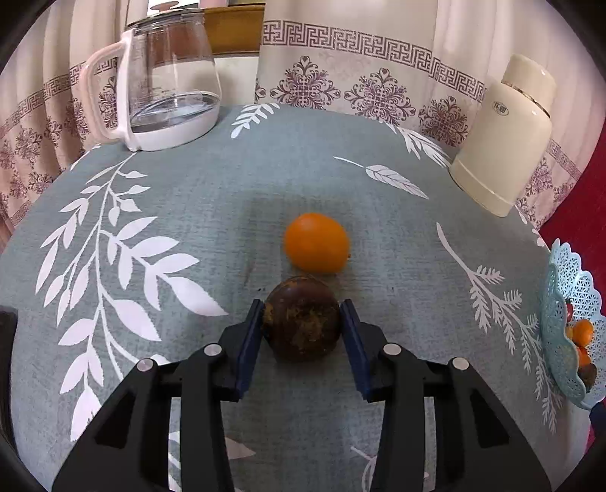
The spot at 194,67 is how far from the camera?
31.0 centimetres.

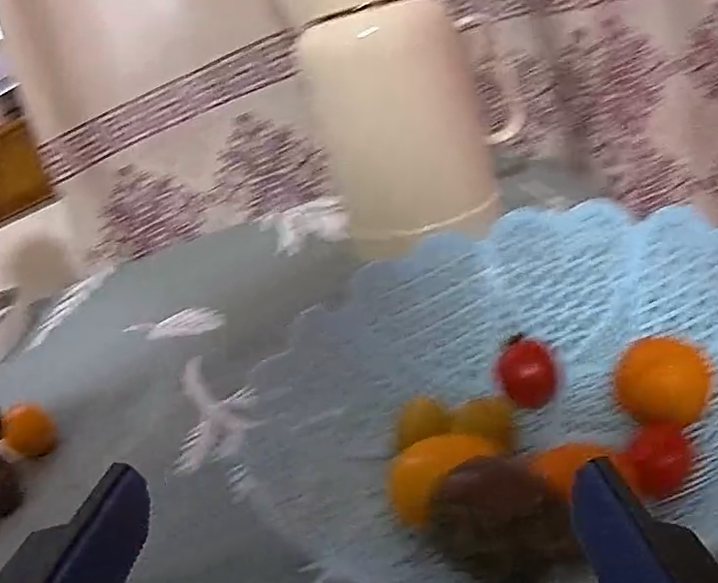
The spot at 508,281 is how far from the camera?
29.3 centimetres.

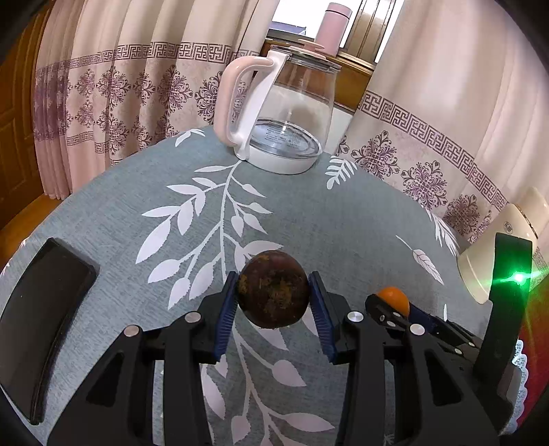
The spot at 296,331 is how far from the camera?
15.2 centimetres.

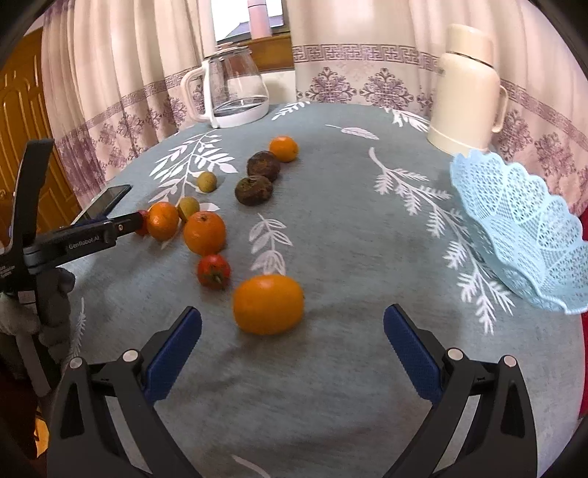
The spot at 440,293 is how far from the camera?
14.0 centimetres.

